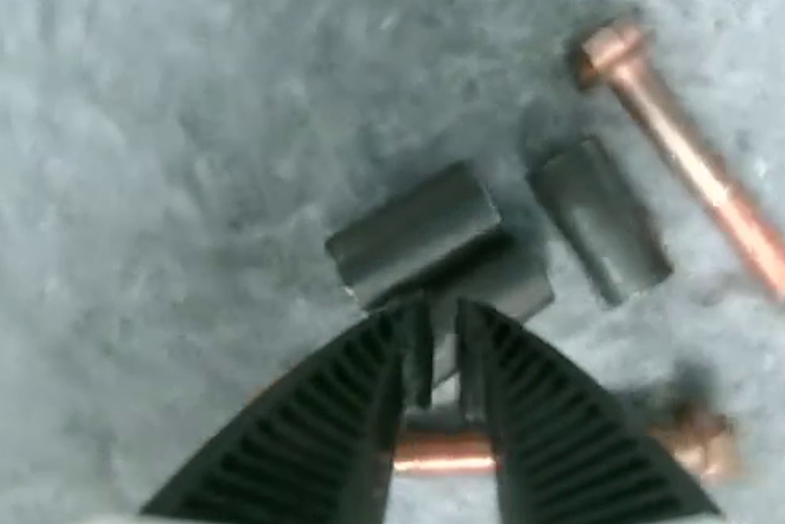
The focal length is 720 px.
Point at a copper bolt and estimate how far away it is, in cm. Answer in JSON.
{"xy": [686, 158], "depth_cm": 16.2}
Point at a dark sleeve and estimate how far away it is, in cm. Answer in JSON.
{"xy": [415, 232], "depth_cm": 14.6}
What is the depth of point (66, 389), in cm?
15.0
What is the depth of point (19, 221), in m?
0.149
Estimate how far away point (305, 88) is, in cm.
15.7
